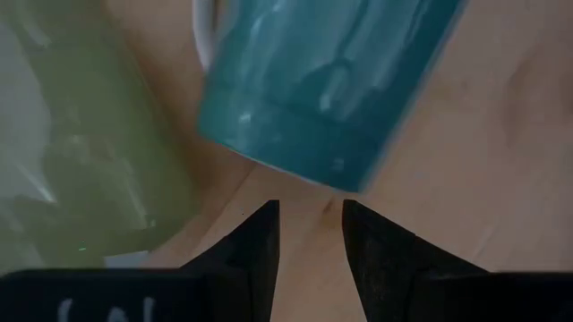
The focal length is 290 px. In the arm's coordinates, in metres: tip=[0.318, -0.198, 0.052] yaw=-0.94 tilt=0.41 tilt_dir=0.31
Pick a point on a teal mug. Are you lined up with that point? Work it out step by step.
Teal mug: pixel (320, 62)
Where the gripper would land: (293, 201)
Error right in the picture ≈ -0.004 m
Error up in the picture ≈ 0.047 m
Picture right, in the arm's axes = (cos(yaw), sin(yaw)) = (cos(-0.94), sin(-0.94)) = (0.590, -0.808)
Picture up, in the arm's axes = (-sin(yaw), cos(yaw)) = (0.808, 0.590)
Move = error right · picture right + error up · picture up = -0.004 · (0.590, -0.808) + 0.047 · (0.808, 0.590) = (0.036, 0.031) m
New position = tip + move = (0.318, -0.198) + (0.036, 0.031) = (0.354, -0.167) m
Length of the move = √(0.036² + 0.031²) = 0.048 m
Lined up (within 0.02 m)? 0.048 ≥ 0.02, so no
